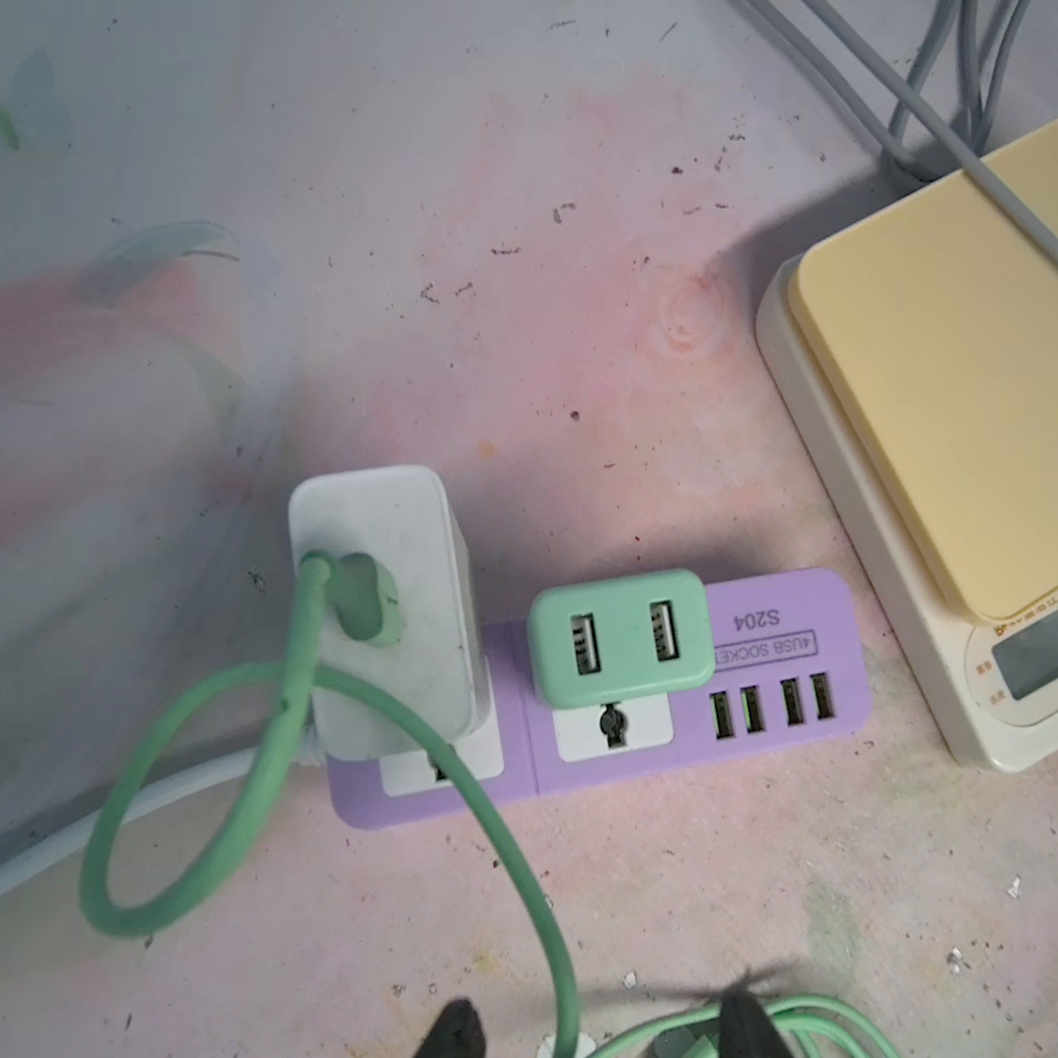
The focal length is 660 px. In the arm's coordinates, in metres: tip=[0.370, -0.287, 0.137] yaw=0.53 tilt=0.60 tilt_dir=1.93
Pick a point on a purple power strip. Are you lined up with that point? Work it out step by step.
Purple power strip: at (784, 652)
Going straight down, the gripper lands at: (557, 845)
Offset right in the image ~ 0.065 m
Offset up in the image ~ 0.056 m
Image right, in the arm's axes = (cos(yaw), sin(yaw)) = (cos(0.53), sin(0.53)) = (0.863, 0.506)
Image up, in the arm's axes = (-sin(yaw), cos(yaw)) = (-0.506, 0.863)
Move = offset right * image right + offset up * image up = 0.065 * (0.863, 0.506) + 0.056 * (-0.506, 0.863) = (0.028, 0.081) m
Goal = tip + move = (0.370, -0.287) + (0.028, 0.081) = (0.398, -0.206) m
Distance to move = sqrt(0.028**2 + 0.081**2) = 0.086 m
Lined up (within 0.02 m)? 0.086 >= 0.02, so no
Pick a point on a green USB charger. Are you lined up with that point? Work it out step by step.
Green USB charger: at (615, 649)
Going straight down, the gripper lands at: (557, 845)
Offset right in the image ~ 0.009 m
Offset up in the image ~ 0.053 m
Image right, in the arm's axes = (cos(yaw), sin(yaw)) = (cos(0.53), sin(0.53)) = (0.863, 0.506)
Image up, in the arm's axes = (-sin(yaw), cos(yaw)) = (-0.506, 0.863)
Move = offset right * image right + offset up * image up = 0.009 * (0.863, 0.506) + 0.053 * (-0.506, 0.863) = (-0.019, 0.050) m
Goal = tip + move = (0.370, -0.287) + (-0.019, 0.050) = (0.351, -0.237) m
Distance to move = sqrt((-0.019)**2 + 0.050**2) = 0.053 m
Lined up (within 0.02 m)? 0.053 >= 0.02, so no
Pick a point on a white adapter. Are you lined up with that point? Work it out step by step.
White adapter: at (434, 540)
Going straight down, the gripper lands at: (557, 845)
Offset right in the image ~ -0.029 m
Offset up in the image ~ 0.071 m
Image right, in the arm's axes = (cos(yaw), sin(yaw)) = (cos(0.53), sin(0.53)) = (0.863, 0.506)
Image up, in the arm's axes = (-sin(yaw), cos(yaw)) = (-0.506, 0.863)
Move = offset right * image right + offset up * image up = -0.029 * (0.863, 0.506) + 0.071 * (-0.506, 0.863) = (-0.061, 0.047) m
Goal = tip + move = (0.370, -0.287) + (-0.061, 0.047) = (0.309, -0.240) m
Distance to move = sqrt((-0.061)**2 + 0.047**2) = 0.077 m
Lined up (within 0.02 m)? 0.077 >= 0.02, so no
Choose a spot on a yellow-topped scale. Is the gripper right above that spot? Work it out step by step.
Yellow-topped scale: at (1026, 387)
Going straight down, the gripper lands at: (557, 845)
Offset right in the image ~ 0.144 m
Offset up in the image ~ 0.133 m
Image right, in the arm's axes = (cos(yaw), sin(yaw)) = (cos(0.53), sin(0.53)) = (0.863, 0.506)
Image up, in the arm's axes = (-sin(yaw), cos(yaw)) = (-0.506, 0.863)
Move = offset right * image right + offset up * image up = 0.144 * (0.863, 0.506) + 0.133 * (-0.506, 0.863) = (0.057, 0.188) m
Goal = tip + move = (0.370, -0.287) + (0.057, 0.188) = (0.427, -0.099) m
Distance to move = sqrt(0.057**2 + 0.188**2) = 0.196 m
Lined up (within 0.02 m)? 0.196 >= 0.02, so no
